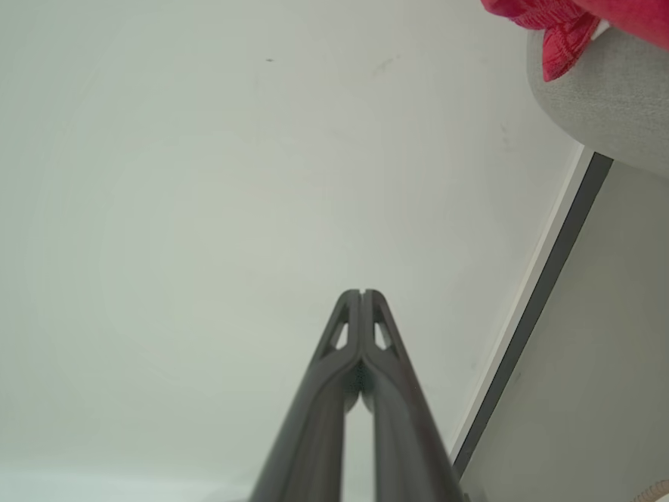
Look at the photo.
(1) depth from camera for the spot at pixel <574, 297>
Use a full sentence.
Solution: The range from the camera to the spot at pixel <574, 297> is 66.3 cm.
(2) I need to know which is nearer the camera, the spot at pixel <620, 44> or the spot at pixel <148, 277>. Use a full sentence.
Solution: Checking the spot at pixel <620, 44> against the spot at pixel <148, 277>, the one with less depth is the spot at pixel <620, 44>.
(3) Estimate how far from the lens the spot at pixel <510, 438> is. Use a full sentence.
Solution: In this image, the depth of the spot at pixel <510, 438> is roughly 77.6 cm.
